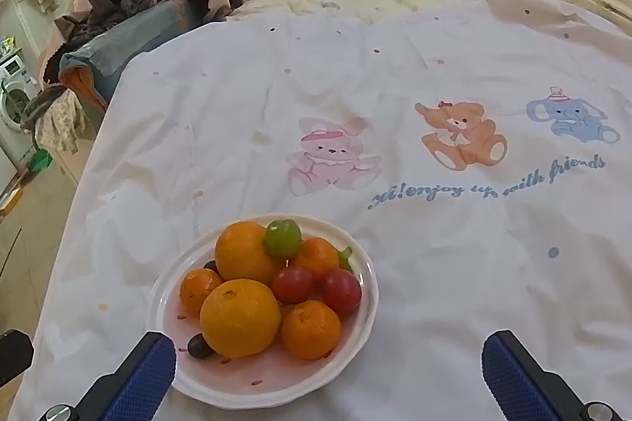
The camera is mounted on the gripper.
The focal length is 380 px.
From this photo, how wide is the red fruit at (x=341, y=289)? Tell me briefly. -> The width of the red fruit at (x=341, y=289) is 3.5 centimeters.
the green fruit at (x=284, y=239), width
Tell me briefly. -> The estimated width of the green fruit at (x=284, y=239) is 3.1 centimeters.
How far is the cloth at (x=625, y=261) from where the picture was taken? Tell me briefly. -> The cloth at (x=625, y=261) has a depth from the camera of 23.7 centimeters.
